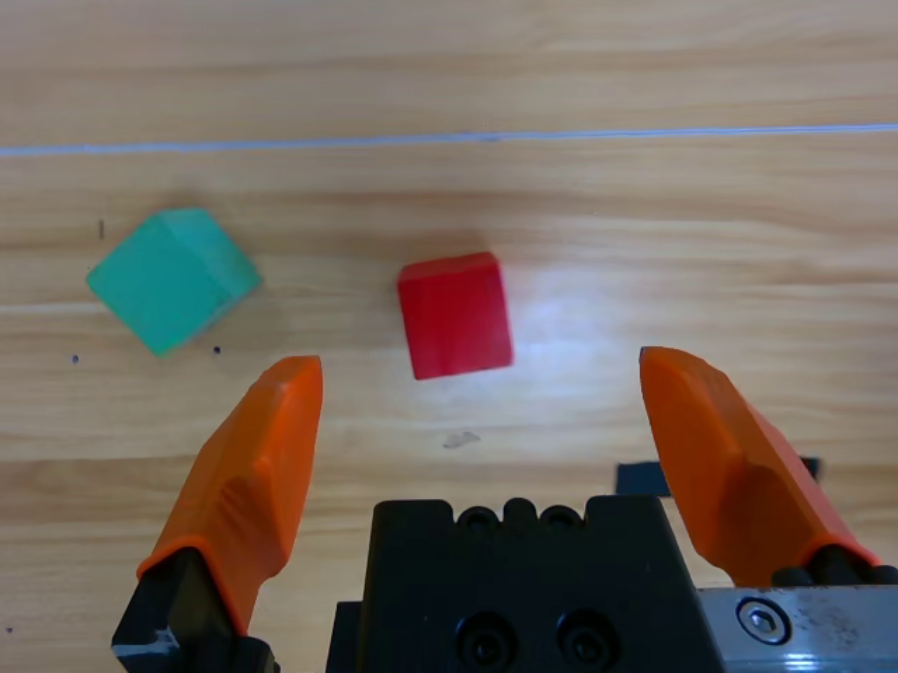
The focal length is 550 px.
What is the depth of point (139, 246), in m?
0.202
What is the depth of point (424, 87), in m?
0.225
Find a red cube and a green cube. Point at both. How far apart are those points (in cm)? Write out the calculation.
Red cube: at (452, 316), depth: about 21.1 cm
Green cube: at (173, 278), depth: about 20.5 cm
Difference in the image plane: about 10.5 cm
Depth difference = 21.1 - 20.5 = 0.6 cm
Total distance = sqrt(difference in the image plane^2 + depth difference^2) = sqrt(10.5^2 + 0.6^2) = 10.5 cm
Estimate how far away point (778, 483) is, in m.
0.090
